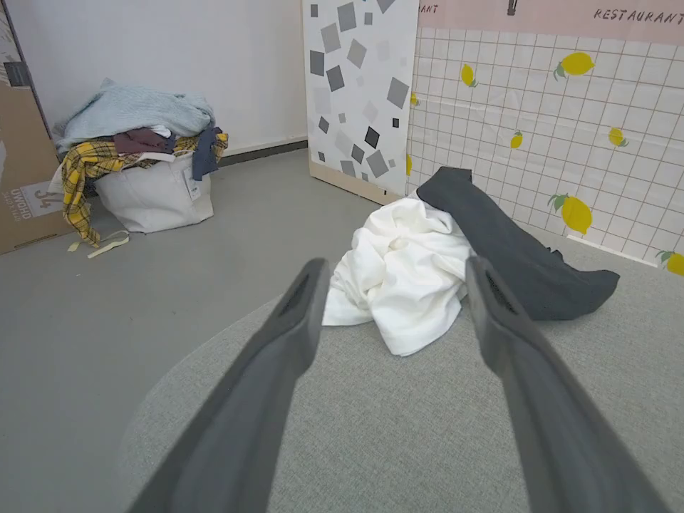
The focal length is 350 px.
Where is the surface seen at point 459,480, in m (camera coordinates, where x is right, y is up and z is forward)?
(0.071, -0.135, 0.204)

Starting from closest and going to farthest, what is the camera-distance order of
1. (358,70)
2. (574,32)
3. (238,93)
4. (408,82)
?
(574,32)
(408,82)
(358,70)
(238,93)

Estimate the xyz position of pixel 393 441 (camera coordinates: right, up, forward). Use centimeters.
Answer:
(3.4, -12.1, 22.8)

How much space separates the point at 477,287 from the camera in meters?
0.094

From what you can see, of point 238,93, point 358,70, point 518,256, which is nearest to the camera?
point 518,256

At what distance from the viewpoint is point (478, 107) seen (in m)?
0.942

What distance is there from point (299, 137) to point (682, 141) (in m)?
1.754

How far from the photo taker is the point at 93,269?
3.674ft

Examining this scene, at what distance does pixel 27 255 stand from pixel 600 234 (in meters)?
1.737

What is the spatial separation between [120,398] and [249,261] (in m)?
0.499

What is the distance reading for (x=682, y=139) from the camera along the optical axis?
0.638 m

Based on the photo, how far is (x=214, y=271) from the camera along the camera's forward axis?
109.2cm

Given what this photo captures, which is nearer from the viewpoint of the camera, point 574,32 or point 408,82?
point 574,32

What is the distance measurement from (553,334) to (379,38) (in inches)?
43.83

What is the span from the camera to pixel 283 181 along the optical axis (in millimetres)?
1689

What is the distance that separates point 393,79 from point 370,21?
0.196m

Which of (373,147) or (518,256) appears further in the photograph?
(373,147)

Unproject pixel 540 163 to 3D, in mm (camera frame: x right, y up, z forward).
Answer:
(537, 253, 877)

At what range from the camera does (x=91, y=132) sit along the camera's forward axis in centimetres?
109.7

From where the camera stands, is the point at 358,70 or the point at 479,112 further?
the point at 358,70

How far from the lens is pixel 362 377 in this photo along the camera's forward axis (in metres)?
0.272

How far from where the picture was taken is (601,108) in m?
0.726

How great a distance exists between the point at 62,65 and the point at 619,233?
185.6 cm
